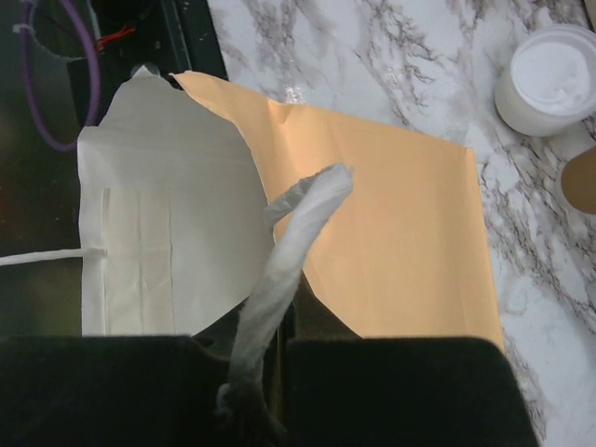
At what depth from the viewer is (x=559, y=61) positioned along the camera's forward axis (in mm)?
358

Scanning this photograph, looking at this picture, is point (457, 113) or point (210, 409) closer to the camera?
point (210, 409)

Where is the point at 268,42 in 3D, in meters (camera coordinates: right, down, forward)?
(-0.035, -0.201, 0.400)

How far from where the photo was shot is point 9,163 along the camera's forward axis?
36.8cm

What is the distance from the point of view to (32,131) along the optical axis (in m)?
0.373

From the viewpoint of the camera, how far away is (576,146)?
1.313 ft

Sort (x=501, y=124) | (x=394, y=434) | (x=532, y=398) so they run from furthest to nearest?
(x=501, y=124) → (x=532, y=398) → (x=394, y=434)

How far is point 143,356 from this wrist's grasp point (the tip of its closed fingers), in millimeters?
117

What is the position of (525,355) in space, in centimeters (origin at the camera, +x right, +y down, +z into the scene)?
(23.1, 13.3, 37.1)

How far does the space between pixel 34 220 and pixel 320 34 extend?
1.172 feet

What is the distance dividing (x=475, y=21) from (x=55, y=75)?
0.466m

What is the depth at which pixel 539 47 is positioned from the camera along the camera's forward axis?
0.362m

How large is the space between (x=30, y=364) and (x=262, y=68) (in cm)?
40.8

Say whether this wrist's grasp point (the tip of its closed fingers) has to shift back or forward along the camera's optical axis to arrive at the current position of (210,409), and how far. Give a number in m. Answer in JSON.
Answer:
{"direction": "back", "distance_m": 0.106}

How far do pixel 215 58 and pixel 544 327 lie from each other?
1.477ft

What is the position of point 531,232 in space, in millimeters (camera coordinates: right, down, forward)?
(246, 7, 387)

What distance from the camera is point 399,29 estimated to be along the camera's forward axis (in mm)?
408

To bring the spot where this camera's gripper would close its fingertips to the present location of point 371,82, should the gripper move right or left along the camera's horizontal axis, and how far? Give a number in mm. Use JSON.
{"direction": "right", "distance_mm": 83}

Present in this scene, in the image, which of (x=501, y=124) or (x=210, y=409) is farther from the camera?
(x=501, y=124)

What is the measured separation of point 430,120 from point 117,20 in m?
0.351

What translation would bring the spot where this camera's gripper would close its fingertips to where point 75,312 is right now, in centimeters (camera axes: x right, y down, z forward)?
(-21.1, 6.4, 20.1)

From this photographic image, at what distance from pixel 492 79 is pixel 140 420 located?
47.5cm

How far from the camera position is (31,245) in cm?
35.9

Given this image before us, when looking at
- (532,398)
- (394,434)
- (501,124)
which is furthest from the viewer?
(501,124)

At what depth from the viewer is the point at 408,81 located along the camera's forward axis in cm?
40.1

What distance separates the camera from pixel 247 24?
401mm

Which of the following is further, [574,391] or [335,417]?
[574,391]
